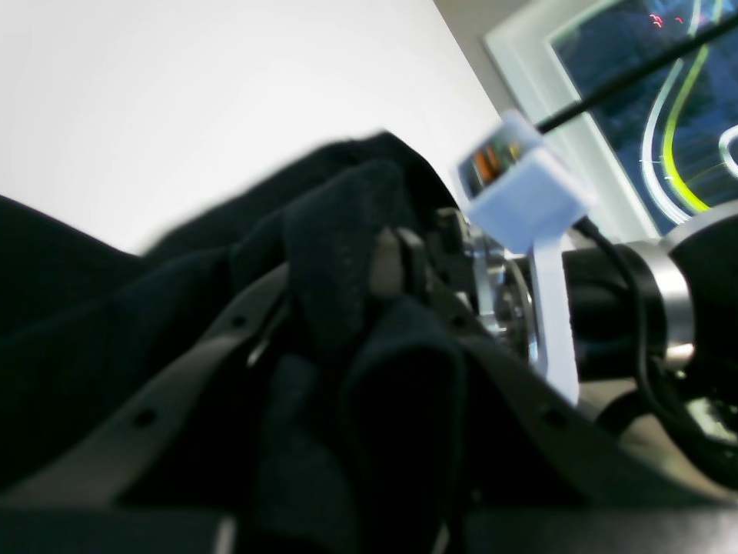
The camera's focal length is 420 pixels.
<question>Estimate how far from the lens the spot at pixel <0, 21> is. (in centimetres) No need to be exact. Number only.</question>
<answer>17</answer>
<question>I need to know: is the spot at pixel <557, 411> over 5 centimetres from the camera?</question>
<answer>Yes</answer>
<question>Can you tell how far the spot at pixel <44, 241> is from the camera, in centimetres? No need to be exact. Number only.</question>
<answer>16</answer>
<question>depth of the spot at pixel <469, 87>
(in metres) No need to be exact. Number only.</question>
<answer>0.51</answer>
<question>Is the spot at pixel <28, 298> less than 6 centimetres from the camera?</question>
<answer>No</answer>
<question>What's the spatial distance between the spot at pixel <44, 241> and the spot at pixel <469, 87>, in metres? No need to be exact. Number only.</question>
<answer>0.49</answer>
